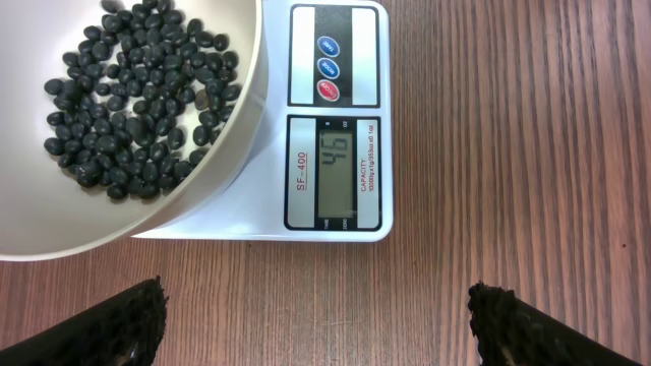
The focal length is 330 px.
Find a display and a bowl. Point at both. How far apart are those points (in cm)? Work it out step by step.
Display: at (336, 143), depth ≈ 19.6 cm
Bowl: at (62, 218), depth ≈ 16.0 cm
Gap across the image ≈ 14.1 cm
Depth gap = 19.6 - 16.0 = 3.6 cm
Distance = sqrt(gap across the image^2 + depth gap^2) = sqrt(14.1^2 + 3.6^2) = 14.6 cm
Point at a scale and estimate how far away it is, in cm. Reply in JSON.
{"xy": [308, 193], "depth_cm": 19.1}
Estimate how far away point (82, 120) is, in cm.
18.3
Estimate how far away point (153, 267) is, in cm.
21.3
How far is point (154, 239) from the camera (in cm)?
21.5
